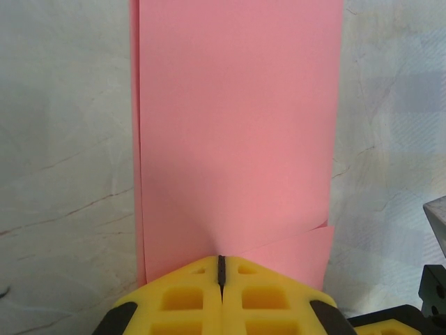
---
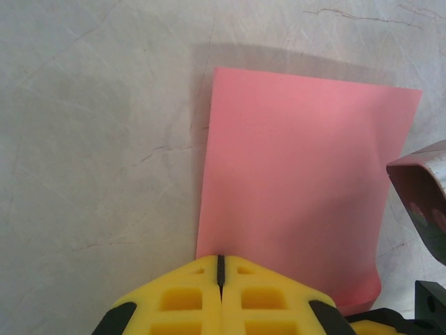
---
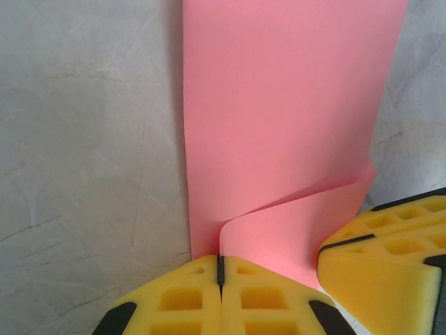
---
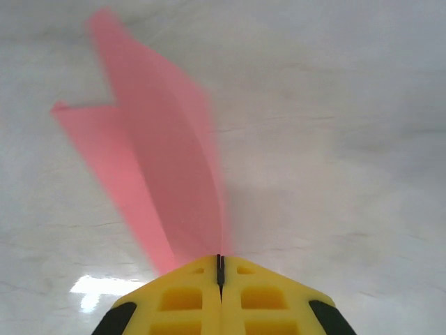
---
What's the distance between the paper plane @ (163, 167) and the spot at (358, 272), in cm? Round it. About 16 centimetres.
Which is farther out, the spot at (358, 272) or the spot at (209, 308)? The spot at (358, 272) is the farther one.
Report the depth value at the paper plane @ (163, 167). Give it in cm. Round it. I'd say 17 centimetres.
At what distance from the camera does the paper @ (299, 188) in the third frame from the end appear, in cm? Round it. That's 10 centimetres.
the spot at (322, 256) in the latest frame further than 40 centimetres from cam No.
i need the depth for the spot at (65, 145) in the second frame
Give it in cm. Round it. Looks like 7 centimetres.
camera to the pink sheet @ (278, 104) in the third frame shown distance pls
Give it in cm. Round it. It's roughly 10 centimetres from the lens.
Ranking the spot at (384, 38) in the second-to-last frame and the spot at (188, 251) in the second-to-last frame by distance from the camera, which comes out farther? That would be the spot at (384, 38) in the second-to-last frame.
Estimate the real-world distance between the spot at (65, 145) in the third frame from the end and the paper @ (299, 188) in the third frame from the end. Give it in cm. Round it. The distance is about 8 centimetres.
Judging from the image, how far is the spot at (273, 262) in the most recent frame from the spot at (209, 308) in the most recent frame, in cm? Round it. approx 13 centimetres
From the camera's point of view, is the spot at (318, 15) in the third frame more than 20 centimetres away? No.
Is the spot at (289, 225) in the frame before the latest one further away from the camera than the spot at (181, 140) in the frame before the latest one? Yes.
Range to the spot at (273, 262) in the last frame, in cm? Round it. I'd say 19 centimetres.
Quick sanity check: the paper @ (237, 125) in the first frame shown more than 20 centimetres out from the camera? No.
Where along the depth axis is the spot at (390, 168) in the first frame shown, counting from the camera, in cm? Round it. Close to 20 centimetres.
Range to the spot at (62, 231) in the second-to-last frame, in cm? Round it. I'd estimate 7 centimetres.
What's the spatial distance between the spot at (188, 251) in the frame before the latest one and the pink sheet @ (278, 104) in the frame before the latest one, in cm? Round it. I'd say 6 centimetres.
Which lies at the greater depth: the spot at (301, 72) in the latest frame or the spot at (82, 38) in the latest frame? The spot at (301, 72) in the latest frame is deeper.
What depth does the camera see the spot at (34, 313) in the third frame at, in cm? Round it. It's roughly 7 centimetres from the lens.
